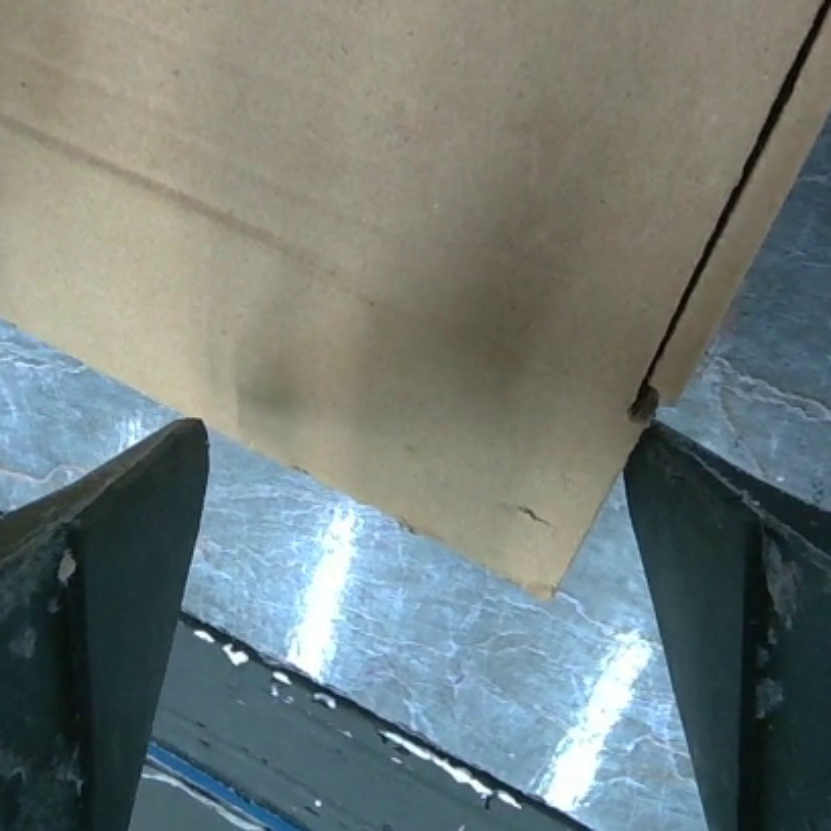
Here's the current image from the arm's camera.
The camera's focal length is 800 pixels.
[request] How far into the scene is the plain brown cardboard paper box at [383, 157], counting from the camera? (in cm) A rough figure will do.
[reply] Roughly 12 centimetres.
